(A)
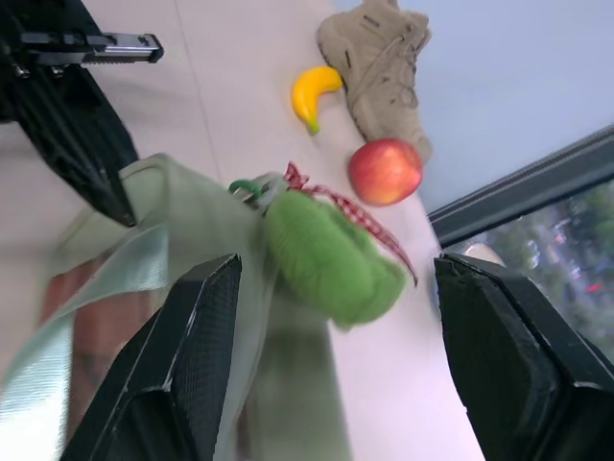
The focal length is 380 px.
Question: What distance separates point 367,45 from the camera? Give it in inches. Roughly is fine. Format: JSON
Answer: {"answer_in": 20}

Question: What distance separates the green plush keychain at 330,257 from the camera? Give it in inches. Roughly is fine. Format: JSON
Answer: {"answer_in": 5}

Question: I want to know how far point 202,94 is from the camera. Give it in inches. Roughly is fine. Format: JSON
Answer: {"answer_in": 14}

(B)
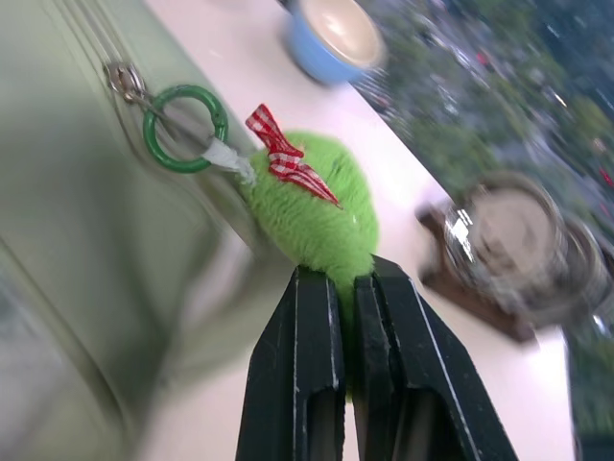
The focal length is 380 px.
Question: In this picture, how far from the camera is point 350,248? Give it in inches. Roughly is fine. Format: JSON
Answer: {"answer_in": 3}

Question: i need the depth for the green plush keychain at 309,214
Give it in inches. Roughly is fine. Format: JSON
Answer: {"answer_in": 4}

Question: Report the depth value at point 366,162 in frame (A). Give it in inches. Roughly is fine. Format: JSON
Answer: {"answer_in": 17}

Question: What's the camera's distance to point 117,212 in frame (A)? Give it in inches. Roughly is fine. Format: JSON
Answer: {"answer_in": 6}

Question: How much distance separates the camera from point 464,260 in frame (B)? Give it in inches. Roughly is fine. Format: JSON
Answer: {"answer_in": 17}

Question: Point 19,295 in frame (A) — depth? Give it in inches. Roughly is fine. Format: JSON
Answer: {"answer_in": 8}

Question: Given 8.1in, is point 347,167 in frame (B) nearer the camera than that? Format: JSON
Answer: {"answer": true}

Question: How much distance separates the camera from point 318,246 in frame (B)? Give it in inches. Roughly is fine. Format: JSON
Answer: {"answer_in": 3}

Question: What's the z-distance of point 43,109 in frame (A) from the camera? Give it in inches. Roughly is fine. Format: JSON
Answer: {"answer_in": 6}

